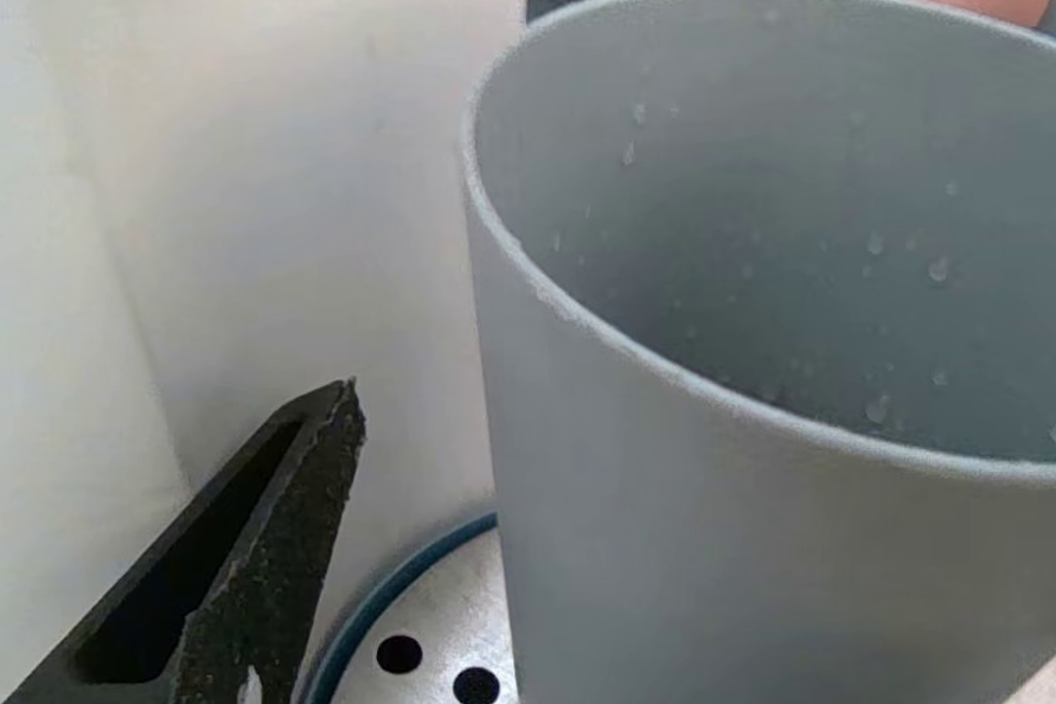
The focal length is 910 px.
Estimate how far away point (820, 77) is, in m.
0.104
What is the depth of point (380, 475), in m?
0.155
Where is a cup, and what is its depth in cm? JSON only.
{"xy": [921, 308], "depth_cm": 11.6}
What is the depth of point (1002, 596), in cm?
6.3
